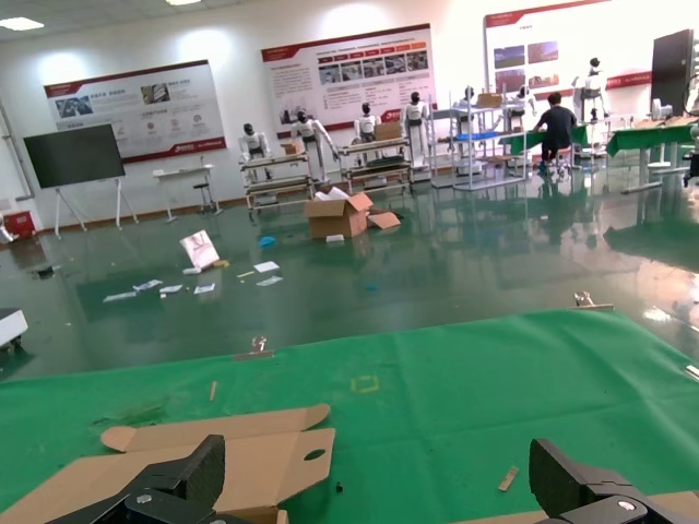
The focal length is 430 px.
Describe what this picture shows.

Two dark gripper fingers reach over a green-covered table with a flattened cardboard box on it, in a large room with humanoid robots, posters and a person in the background.

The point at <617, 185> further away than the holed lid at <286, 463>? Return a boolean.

true

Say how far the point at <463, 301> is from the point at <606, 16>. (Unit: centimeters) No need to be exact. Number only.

555

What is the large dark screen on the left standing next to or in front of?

The dark screen stands in front of a wall, next to a white poster with a red border.

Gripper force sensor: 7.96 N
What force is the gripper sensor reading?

The gripper force sensor reads 7.96 N.

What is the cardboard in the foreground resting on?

A green covering on a table

